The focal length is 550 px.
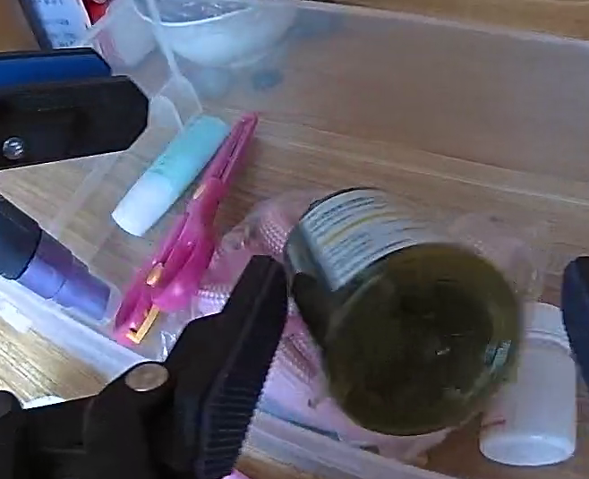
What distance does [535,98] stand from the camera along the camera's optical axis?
19.6cm

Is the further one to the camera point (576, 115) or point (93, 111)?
point (576, 115)

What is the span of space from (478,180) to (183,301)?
137 mm

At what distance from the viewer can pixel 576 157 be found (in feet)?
0.687

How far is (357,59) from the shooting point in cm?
22.3

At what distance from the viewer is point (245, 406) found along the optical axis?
93 millimetres

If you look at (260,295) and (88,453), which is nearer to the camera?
(88,453)

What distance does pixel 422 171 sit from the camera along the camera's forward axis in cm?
24.6

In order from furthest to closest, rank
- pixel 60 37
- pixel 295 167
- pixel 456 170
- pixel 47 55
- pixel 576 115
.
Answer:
pixel 60 37 → pixel 295 167 → pixel 456 170 → pixel 576 115 → pixel 47 55

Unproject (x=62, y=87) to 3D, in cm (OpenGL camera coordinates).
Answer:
(-5.5, 3.2, -11.7)

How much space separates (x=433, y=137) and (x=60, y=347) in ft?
0.640

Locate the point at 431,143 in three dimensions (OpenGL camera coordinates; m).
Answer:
(0.062, 0.043, -0.243)

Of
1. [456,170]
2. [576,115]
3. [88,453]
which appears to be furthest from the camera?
[456,170]

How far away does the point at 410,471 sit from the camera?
0.107 meters

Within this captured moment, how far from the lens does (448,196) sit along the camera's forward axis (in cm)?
23.6

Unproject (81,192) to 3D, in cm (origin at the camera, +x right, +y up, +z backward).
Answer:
(-10.5, 1.9, -25.7)

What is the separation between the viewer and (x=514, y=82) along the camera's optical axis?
19.4 cm

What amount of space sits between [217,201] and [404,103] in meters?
0.091

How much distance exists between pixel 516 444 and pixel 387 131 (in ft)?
0.510

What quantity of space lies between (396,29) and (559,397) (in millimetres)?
147

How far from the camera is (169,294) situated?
0.638 ft

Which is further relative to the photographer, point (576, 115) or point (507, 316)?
point (576, 115)

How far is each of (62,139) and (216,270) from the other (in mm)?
86
